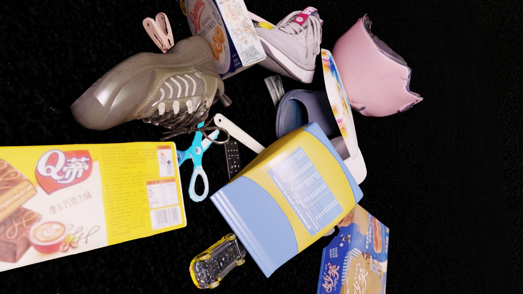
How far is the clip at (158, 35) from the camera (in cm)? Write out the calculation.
Edges: (147, 17), (165, 53)
Actual size across the line of sight ≈ 5.8 cm
Apparent size = √((165 - 147)² + (53 - 17)²) = 40 px
Focal length ≈ 370 px
Depth = focal length · actual size / apparent size = 370 · 5.8 / 40 = 53.6 cm
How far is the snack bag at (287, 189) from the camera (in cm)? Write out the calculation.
Edges: (236, 236), (340, 157)
Actual size across the line of sight ≈ 20.8 cm
Apparent size = √((340 - 236)² + (236 - 157)²) = 131 px
Depth = focal length · actual size / apparent size = 370 · 20.8 / 131 = 58.7 cm
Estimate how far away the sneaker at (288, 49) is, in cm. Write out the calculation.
Edges: (308, 6), (308, 83)
Actual size across the line of sight ≈ 13.2 cm
Apparent size = 83 - 6 = 77 px
Depth = focal length · actual size / apparent size = 370 · 13.2 / 77 = 63.4 cm
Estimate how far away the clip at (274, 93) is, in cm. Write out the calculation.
Edges: (264, 78), (276, 109)
Actual size across the line of sight ≈ 6.5 cm
Apparent size = √((276 - 264)² + (109 - 78)²) = 33 px
Depth = focal length · actual size / apparent size = 370 · 6.5 / 33 = 72.9 cm
